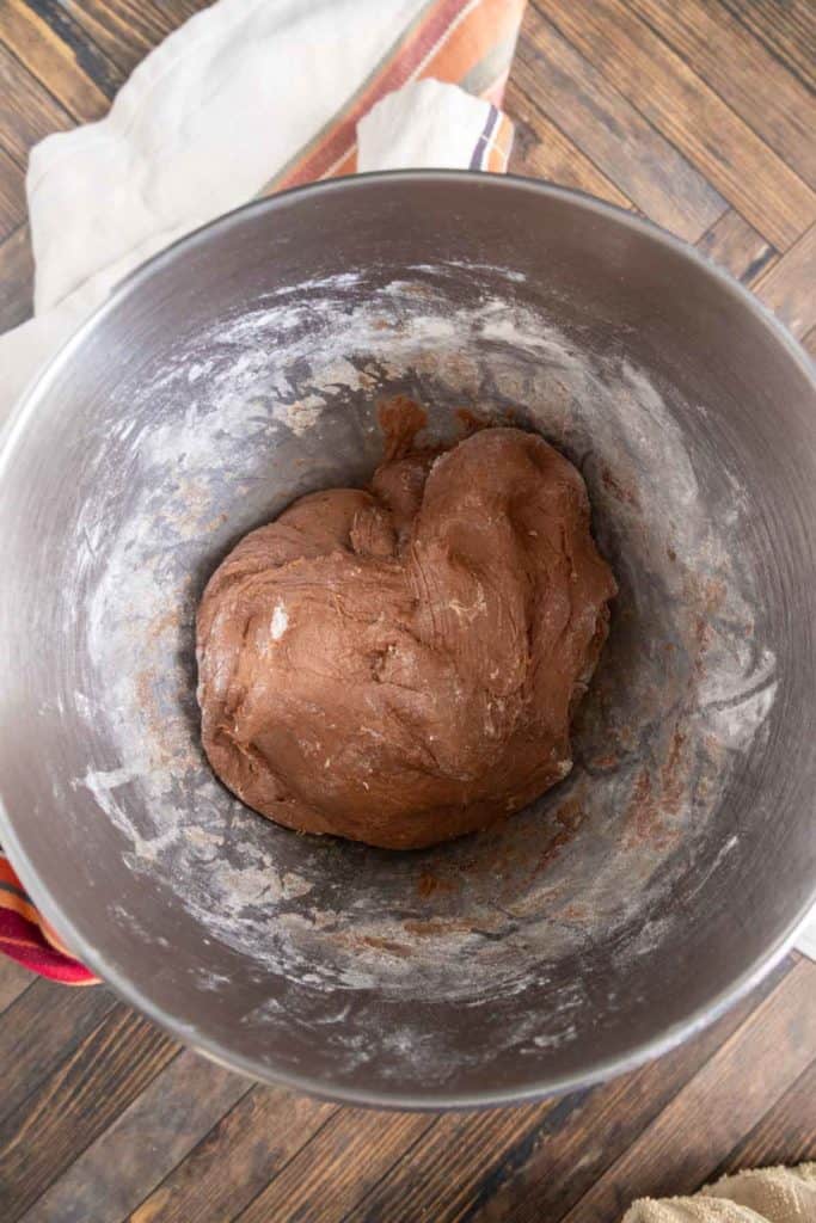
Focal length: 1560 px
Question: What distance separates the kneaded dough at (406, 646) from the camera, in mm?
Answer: 488mm.

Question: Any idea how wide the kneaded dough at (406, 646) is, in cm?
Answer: 11.9cm.

